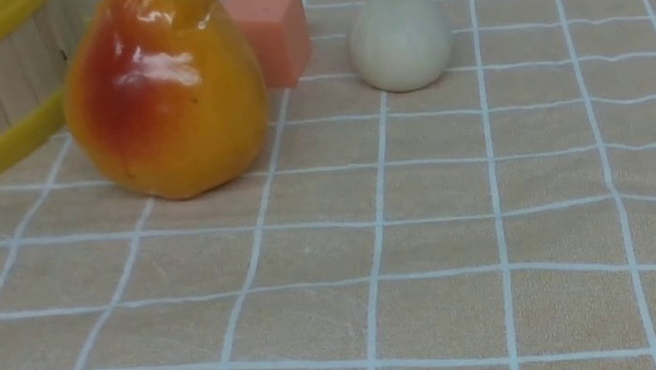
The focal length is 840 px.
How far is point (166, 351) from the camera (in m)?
0.298
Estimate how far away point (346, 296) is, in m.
0.312
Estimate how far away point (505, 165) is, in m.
0.368
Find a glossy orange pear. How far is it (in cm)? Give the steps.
Pixel: (163, 93)
Edge pixels: (78, 144), (232, 21)
Span in pixels = sqrt((232 - 78)^2 + (144 - 21)^2) = 197 px
Physical span ≈ 7.9 cm
Distance = focal length * physical span / span in pixels = 840 * 7.9 / 197 = 33.7 cm
